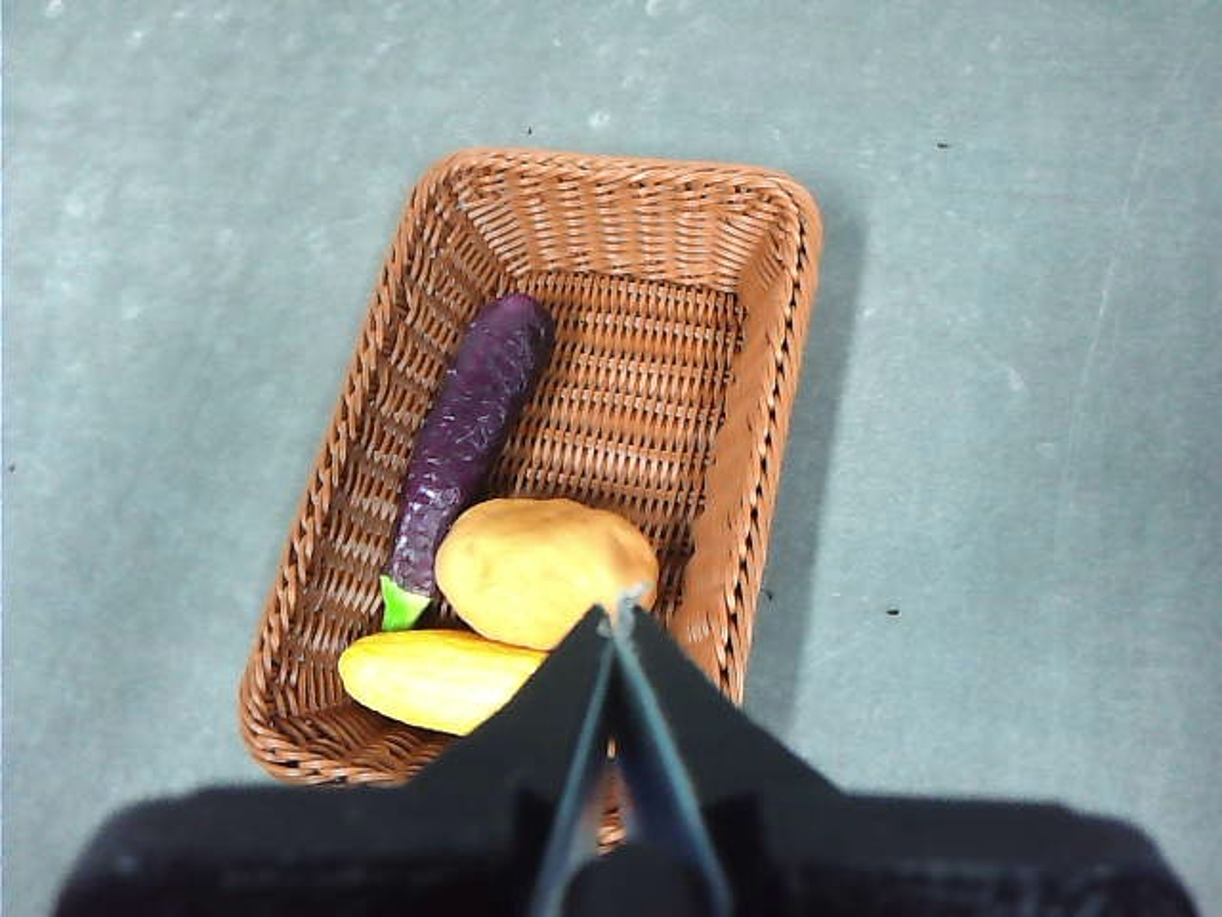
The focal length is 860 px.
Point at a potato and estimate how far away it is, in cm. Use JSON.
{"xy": [545, 570], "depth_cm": 32.5}
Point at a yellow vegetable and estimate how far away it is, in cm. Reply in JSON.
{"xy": [436, 677], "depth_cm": 33.8}
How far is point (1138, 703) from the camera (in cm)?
34.7
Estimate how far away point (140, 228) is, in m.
0.497
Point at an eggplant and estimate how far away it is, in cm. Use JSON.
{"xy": [463, 453], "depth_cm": 37.1}
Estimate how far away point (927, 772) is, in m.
0.350
